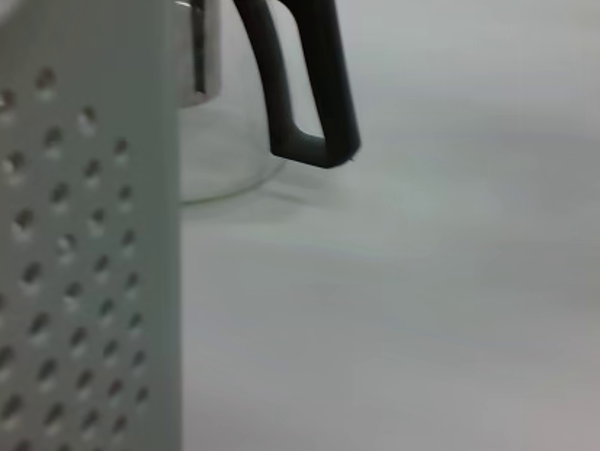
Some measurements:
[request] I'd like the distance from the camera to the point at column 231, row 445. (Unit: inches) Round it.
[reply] 11 inches
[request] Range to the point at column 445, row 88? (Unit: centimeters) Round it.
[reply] 53 centimeters
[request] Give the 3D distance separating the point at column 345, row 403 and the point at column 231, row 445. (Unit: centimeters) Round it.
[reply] 4 centimeters
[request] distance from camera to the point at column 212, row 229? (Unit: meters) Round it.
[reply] 0.38 meters
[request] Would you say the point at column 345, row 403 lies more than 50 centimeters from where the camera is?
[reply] no
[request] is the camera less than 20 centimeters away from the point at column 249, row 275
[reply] no
